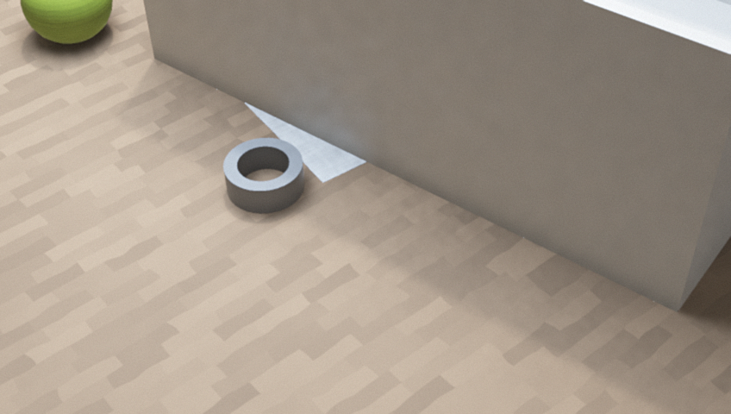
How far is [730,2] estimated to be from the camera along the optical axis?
2.610 ft

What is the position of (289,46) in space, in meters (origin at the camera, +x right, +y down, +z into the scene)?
(-0.047, -0.099, 0.665)

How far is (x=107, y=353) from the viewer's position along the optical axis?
580mm

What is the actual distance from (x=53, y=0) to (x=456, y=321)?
36.5 cm

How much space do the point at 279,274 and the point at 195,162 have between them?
11.4 cm

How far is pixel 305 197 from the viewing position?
663 millimetres

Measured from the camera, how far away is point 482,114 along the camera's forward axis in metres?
0.596

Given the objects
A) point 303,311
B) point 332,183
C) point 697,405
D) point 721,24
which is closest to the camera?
point 697,405

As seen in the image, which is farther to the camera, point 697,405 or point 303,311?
point 303,311

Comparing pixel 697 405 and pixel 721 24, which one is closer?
pixel 697 405

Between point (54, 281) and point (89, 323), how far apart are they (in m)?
0.041

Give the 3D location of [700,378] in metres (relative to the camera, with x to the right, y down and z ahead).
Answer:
(0.173, 0.089, 0.561)

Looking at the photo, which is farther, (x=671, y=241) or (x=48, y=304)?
(x=48, y=304)

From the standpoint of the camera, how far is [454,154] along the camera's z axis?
63.0 centimetres

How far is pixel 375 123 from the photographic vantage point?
658mm

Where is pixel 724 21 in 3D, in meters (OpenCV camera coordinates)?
(0.259, -0.134, 0.782)

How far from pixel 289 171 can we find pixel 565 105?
0.181 meters

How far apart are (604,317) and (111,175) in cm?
31.4

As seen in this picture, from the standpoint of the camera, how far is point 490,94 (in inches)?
22.96

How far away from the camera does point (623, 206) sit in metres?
0.571

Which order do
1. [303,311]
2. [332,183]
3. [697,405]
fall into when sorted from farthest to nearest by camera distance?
[332,183] → [303,311] → [697,405]

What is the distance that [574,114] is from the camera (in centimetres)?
55.4

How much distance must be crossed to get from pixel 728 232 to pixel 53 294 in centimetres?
38.6
